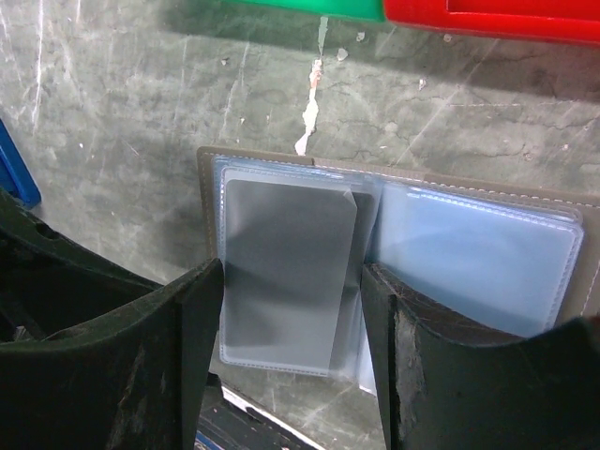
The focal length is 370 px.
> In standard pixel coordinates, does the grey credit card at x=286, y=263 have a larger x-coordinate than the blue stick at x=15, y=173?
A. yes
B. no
A.
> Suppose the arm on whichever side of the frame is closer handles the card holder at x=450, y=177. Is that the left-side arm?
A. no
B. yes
A.
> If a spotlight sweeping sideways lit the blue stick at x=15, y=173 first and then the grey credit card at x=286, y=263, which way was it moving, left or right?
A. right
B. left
A.
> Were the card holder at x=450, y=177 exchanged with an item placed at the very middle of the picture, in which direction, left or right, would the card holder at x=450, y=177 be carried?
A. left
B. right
A.
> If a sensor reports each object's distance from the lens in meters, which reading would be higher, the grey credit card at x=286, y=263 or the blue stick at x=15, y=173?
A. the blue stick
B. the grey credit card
A.
